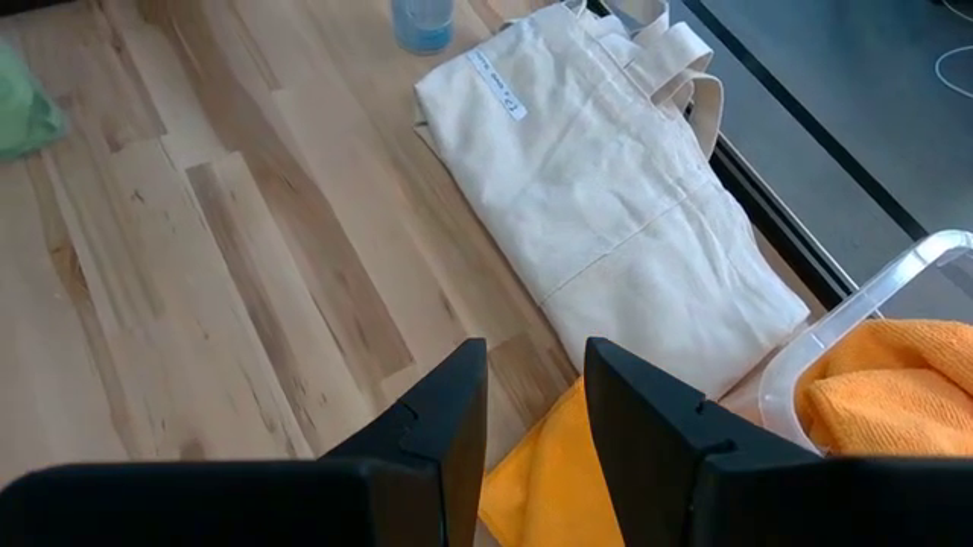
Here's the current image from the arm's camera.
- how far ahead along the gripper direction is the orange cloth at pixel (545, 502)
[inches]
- That'd be 5.8 in.
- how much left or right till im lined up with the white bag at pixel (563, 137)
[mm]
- 43 mm right, more or less.
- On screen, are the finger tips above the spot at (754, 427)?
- Yes.
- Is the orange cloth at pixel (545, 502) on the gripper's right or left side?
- For the orange cloth at pixel (545, 502), it's right.
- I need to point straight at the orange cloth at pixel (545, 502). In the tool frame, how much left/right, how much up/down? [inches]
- Go 0.8 in right and 7.5 in down.
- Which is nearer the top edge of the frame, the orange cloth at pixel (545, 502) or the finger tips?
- The finger tips are nearer the top of the frame than the orange cloth at pixel (545, 502).
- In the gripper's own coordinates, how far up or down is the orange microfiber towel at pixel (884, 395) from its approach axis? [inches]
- It's 3.7 in down.
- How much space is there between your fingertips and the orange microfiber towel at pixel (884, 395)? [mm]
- My estimate: 246 mm.
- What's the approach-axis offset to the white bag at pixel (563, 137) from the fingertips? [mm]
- It's 320 mm.
